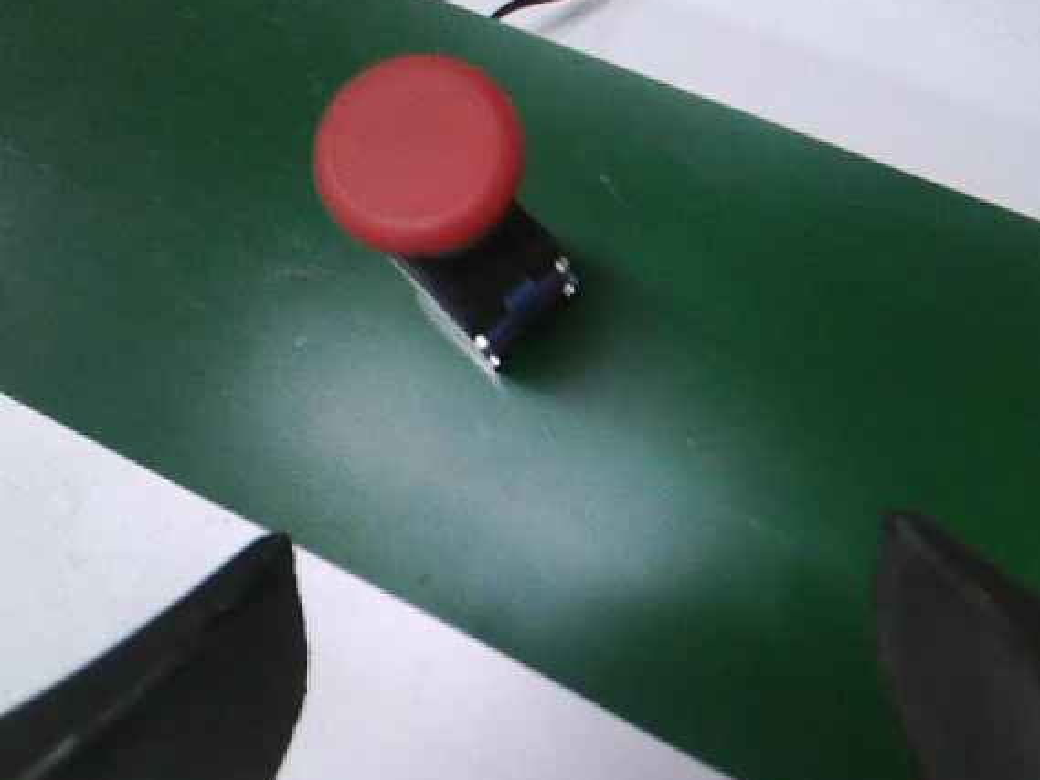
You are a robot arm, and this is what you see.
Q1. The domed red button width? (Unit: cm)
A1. 3 cm

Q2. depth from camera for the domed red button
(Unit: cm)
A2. 15 cm

